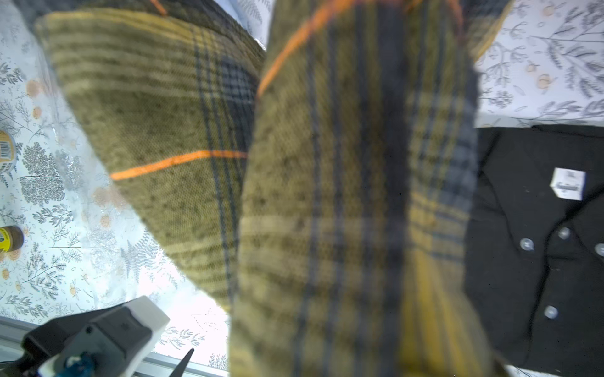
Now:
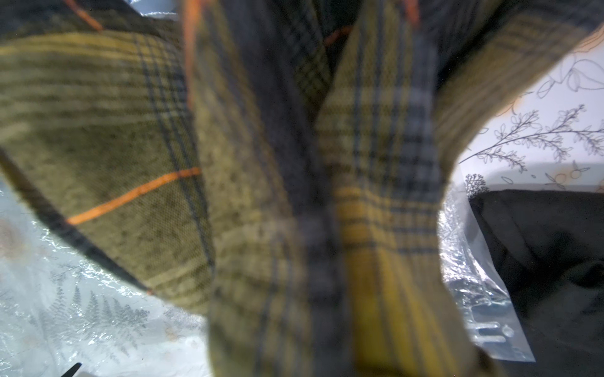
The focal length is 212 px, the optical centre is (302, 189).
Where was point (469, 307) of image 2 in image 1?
hidden
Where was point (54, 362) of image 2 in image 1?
[128, 289]
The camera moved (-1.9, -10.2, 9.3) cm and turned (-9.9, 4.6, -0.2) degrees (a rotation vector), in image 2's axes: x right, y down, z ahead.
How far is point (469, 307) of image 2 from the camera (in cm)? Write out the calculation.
Match in image 1: hidden, so can't triangulate
Depth ≈ 17.1 cm
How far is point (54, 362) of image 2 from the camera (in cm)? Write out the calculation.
Match in image 1: (128, 289)
Lens distortion: small, but non-square pixels can throw off triangulation
Depth ≈ 25.4 cm
